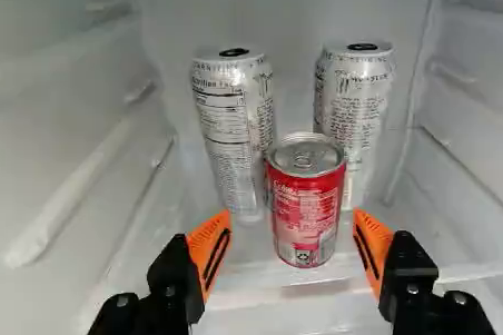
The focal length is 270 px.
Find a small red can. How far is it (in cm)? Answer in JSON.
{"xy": [307, 163], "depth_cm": 17.9}
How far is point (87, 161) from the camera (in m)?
0.213
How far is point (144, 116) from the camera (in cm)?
31.1
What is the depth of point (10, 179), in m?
0.149
